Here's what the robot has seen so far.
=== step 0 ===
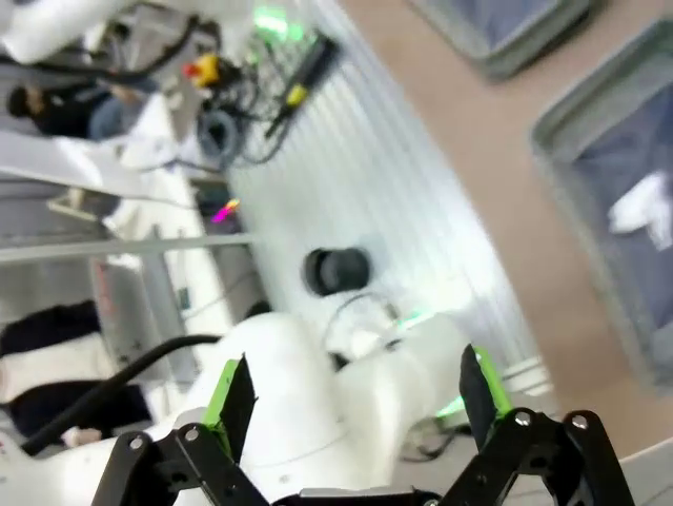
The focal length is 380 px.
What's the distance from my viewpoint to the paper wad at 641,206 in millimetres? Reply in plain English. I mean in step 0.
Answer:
Looks like 284 mm.
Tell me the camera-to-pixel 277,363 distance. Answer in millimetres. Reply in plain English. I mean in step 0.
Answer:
About 317 mm.
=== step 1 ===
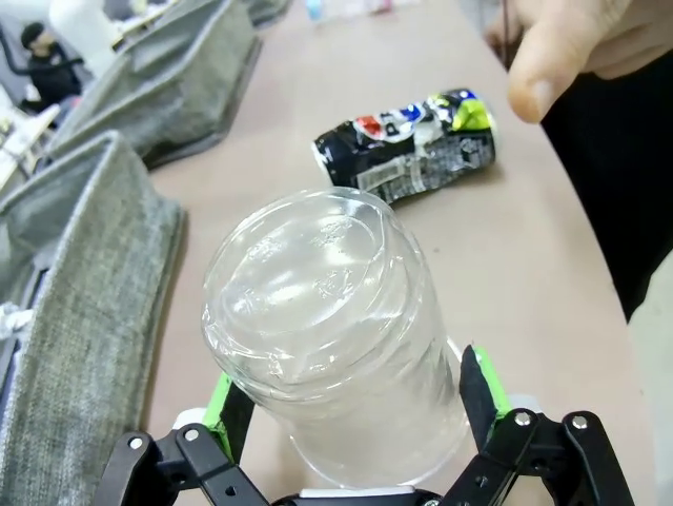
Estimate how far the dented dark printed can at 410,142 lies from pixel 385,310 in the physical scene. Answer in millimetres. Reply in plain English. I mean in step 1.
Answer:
Estimated: 150 mm.
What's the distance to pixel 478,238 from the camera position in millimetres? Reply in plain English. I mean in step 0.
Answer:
That's 567 mm.
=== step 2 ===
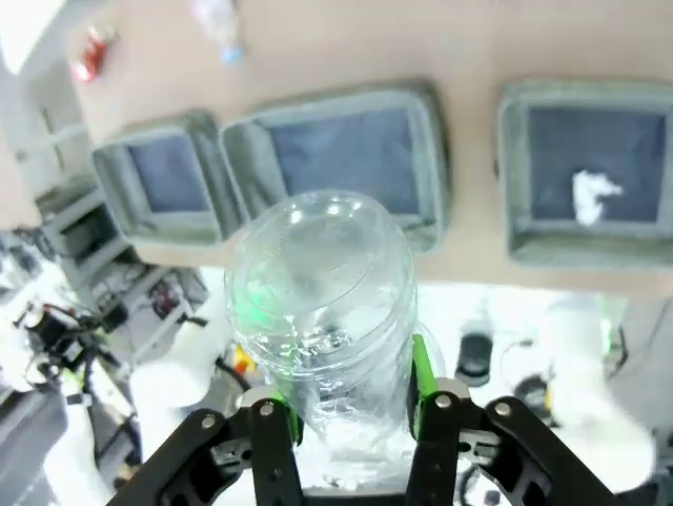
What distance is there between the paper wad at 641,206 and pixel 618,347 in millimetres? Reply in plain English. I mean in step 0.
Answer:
My estimate is 151 mm.
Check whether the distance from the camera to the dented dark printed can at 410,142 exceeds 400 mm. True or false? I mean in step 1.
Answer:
false
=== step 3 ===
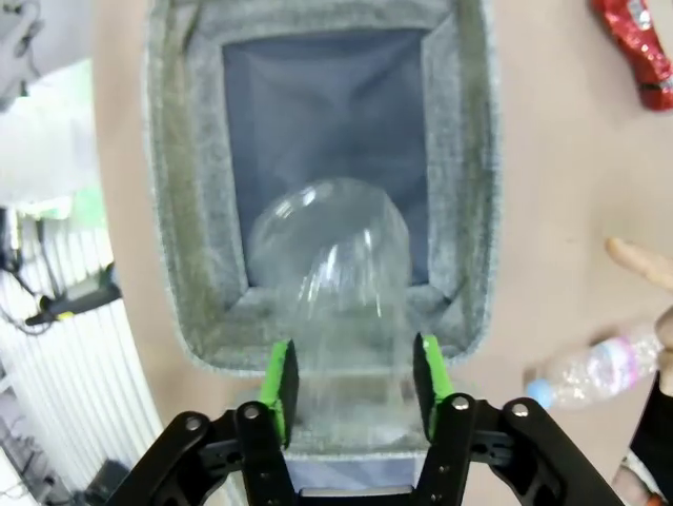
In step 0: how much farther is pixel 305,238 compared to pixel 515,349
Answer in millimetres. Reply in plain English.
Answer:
About 259 mm.
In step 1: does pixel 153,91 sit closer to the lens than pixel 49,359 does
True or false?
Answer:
false
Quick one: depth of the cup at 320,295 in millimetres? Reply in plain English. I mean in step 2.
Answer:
I'd say 96 mm.
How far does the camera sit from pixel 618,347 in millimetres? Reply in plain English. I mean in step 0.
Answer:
Close to 323 mm.
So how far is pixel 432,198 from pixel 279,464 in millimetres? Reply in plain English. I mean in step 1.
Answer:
Close to 174 mm.
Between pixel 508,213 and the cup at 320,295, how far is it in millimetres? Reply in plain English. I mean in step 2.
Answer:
403 mm or so.
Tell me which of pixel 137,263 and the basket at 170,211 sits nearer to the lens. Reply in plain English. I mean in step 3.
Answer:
The basket at 170,211, it seems.
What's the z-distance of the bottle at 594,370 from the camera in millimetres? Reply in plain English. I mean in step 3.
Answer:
Somewhere near 310 mm.
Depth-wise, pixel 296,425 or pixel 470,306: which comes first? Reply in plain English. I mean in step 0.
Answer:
Pixel 296,425 is closer to the camera.
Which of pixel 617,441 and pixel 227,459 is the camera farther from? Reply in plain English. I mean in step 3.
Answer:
Pixel 617,441 is further.
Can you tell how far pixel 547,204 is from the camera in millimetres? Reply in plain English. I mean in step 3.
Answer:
Maybe 297 mm.
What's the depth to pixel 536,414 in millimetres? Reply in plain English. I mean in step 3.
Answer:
90 mm, roughly.
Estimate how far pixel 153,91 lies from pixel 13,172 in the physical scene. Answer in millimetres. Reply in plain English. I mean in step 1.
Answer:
Best guess: 936 mm.
